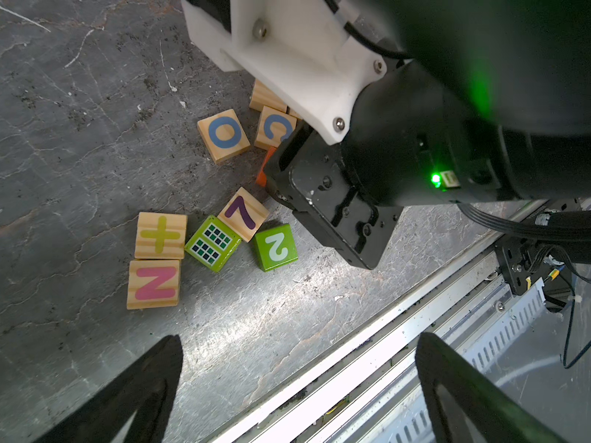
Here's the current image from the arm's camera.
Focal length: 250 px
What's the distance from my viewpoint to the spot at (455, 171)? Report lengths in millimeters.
80 millimeters
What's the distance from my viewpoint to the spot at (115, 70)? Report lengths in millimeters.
178 millimeters
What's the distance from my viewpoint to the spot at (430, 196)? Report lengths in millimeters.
94 millimeters
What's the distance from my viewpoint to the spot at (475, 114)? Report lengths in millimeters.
69 millimeters
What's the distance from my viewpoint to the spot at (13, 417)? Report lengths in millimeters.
154 millimeters
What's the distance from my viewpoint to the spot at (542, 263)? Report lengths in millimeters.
322 millimeters
